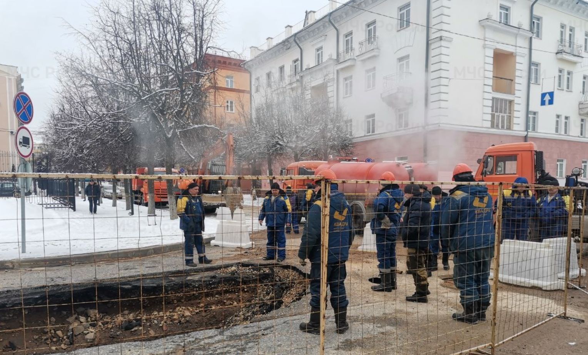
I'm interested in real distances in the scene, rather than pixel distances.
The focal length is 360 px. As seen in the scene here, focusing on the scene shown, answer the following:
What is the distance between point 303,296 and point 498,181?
7723 mm

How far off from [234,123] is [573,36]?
2268 centimetres

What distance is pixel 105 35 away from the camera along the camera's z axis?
433 inches

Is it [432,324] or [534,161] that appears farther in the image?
[534,161]

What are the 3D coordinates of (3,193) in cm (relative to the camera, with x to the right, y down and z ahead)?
(-1434, 81, 1755)

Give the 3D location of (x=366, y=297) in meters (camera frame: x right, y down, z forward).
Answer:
(1.06, 1.77, 5.23)

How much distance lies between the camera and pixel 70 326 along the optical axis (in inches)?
182

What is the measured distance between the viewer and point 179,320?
511 cm

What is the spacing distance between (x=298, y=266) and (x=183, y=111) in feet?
24.3

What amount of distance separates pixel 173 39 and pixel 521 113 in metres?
18.7

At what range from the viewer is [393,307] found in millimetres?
4809

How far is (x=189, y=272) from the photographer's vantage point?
244 inches

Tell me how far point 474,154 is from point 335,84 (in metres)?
9.96

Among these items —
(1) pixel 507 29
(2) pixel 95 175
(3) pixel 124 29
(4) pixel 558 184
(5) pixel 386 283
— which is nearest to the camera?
(2) pixel 95 175

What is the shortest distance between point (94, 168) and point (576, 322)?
66.1ft

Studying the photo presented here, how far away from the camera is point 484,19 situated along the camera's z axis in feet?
58.1

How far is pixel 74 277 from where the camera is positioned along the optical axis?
619 cm

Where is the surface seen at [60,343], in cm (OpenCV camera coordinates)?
(-291, 206, 443)

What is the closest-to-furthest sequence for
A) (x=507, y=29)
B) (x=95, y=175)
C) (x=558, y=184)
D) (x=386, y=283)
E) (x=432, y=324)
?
(x=95, y=175), (x=432, y=324), (x=386, y=283), (x=558, y=184), (x=507, y=29)

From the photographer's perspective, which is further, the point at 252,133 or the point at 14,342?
the point at 252,133

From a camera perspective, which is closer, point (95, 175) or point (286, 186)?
point (95, 175)

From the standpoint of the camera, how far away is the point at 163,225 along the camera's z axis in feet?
34.7

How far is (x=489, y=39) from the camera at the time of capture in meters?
18.3
